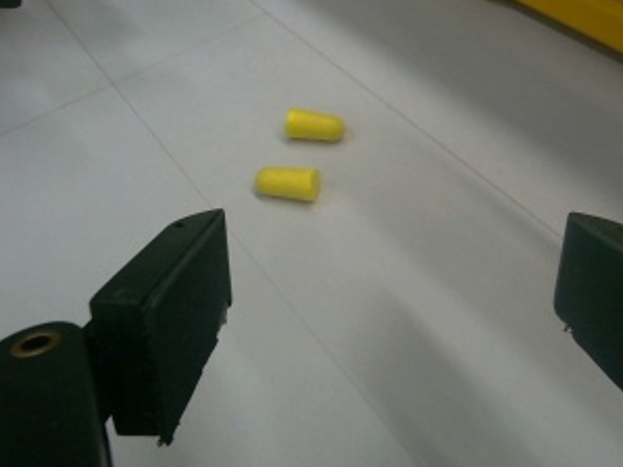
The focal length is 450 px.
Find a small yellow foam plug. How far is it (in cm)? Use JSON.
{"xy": [292, 182], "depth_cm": 17.4}
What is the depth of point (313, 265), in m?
0.166
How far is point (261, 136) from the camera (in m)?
0.204
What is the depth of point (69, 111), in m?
0.217
